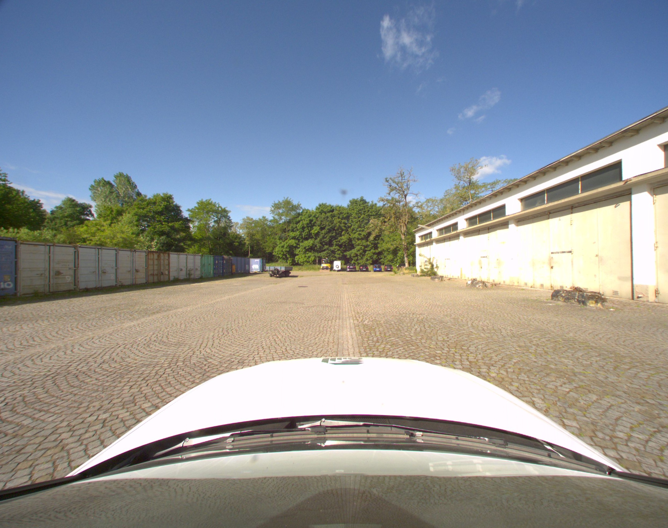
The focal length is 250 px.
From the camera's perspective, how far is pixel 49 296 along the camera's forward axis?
11884 millimetres

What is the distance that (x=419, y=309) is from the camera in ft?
26.2

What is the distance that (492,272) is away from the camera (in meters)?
16.3

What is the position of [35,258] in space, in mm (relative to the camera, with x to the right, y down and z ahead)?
(-14208, -162, 11730)

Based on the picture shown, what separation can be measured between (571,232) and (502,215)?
16.4 ft

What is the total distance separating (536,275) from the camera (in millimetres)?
12564

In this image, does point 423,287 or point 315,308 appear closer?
point 315,308

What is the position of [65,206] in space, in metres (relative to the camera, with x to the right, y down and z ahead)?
(-56.43, -11.50, 51.59)

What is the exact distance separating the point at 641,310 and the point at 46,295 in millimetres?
22995

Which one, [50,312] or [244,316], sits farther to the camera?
[50,312]

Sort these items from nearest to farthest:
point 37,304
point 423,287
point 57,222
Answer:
point 37,304 < point 423,287 < point 57,222

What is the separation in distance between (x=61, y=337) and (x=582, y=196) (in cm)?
1666

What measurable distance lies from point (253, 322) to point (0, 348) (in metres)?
4.63

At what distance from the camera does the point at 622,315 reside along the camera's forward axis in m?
6.42

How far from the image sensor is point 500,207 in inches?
609

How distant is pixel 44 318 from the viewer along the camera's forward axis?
7341mm

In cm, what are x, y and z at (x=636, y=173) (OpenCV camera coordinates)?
(969, -286, 812)

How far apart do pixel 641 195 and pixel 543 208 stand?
3842 millimetres

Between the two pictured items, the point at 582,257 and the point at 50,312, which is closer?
the point at 50,312

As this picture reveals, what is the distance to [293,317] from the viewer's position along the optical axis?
7.19 m

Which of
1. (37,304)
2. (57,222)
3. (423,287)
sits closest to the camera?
(37,304)

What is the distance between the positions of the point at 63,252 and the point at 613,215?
2442cm

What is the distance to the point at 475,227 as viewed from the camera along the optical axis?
17.6 m
